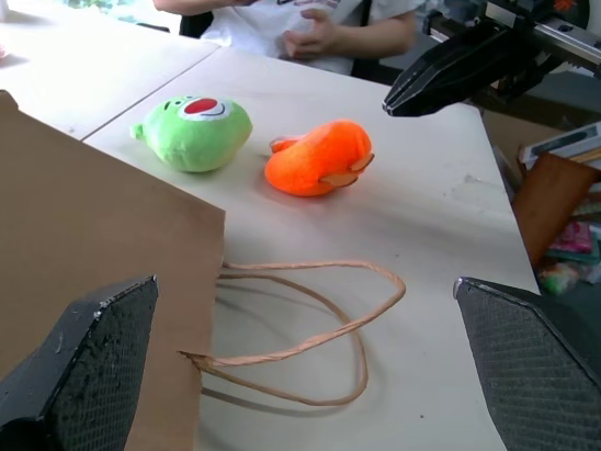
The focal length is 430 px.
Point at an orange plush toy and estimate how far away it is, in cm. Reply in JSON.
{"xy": [322, 161], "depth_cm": 33.6}
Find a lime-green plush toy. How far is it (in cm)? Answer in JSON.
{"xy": [195, 134], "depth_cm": 33.6}
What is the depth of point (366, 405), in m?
0.22
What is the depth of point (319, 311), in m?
0.26
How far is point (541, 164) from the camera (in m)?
1.24
